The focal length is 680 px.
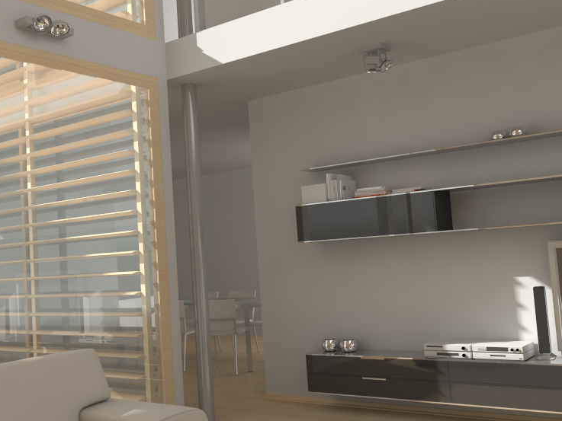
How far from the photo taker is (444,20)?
4367 millimetres

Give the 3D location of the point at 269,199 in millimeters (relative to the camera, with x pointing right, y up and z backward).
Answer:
(-103, 104, -6072)

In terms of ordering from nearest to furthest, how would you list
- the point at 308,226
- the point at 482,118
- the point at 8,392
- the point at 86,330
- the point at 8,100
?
the point at 8,392, the point at 8,100, the point at 86,330, the point at 482,118, the point at 308,226

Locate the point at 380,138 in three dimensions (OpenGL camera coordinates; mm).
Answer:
(801, 582, -5438)

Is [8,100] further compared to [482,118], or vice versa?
[482,118]

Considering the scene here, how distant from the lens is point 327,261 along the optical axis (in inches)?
225

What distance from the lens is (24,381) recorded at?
3.14m

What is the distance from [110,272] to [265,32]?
201 cm

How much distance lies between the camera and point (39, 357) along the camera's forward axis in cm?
330

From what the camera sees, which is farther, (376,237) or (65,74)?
(376,237)

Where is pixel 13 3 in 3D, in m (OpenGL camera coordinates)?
(-1.70, 1.32, -4.22)

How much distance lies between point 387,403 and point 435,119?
224 cm

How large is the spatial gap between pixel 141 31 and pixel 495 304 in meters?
3.32

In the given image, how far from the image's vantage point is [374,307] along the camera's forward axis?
5456mm

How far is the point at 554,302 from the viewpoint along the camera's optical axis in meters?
4.58

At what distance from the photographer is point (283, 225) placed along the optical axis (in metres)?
5.98

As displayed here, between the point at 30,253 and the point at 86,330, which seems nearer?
the point at 30,253

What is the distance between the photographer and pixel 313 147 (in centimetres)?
581

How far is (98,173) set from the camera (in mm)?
4672

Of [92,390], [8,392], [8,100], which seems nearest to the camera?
[8,392]

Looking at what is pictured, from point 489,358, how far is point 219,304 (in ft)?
11.3

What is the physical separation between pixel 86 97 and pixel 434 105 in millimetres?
2575

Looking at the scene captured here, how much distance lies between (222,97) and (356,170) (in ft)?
4.61
